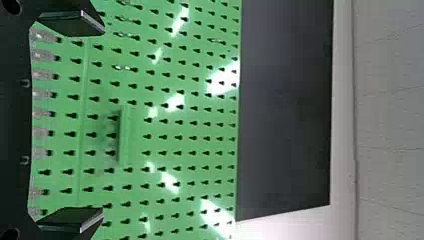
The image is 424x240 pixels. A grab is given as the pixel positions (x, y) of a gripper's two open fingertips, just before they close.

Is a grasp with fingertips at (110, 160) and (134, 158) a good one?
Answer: No

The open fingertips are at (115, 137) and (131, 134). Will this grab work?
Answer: Yes

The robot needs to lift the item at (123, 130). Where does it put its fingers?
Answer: [[114, 135], [132, 136]]

